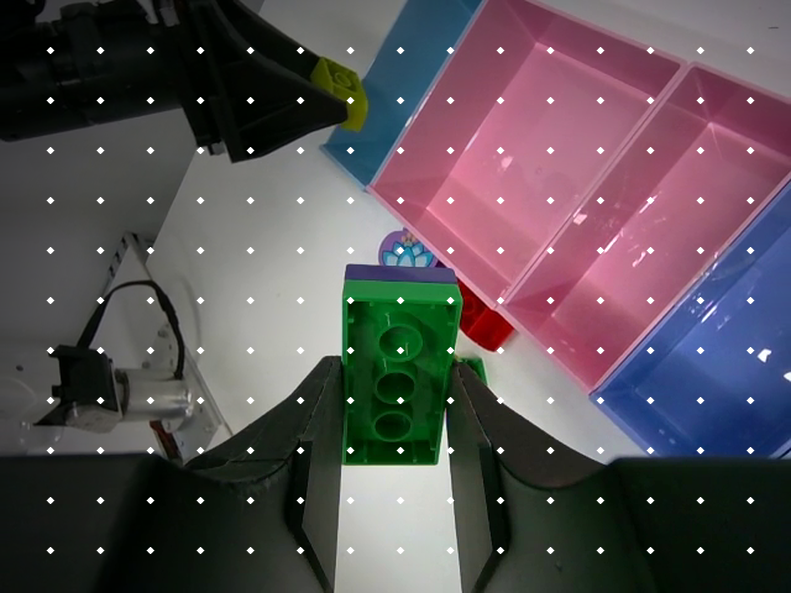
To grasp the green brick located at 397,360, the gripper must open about 30mm.
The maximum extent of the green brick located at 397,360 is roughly 60mm.
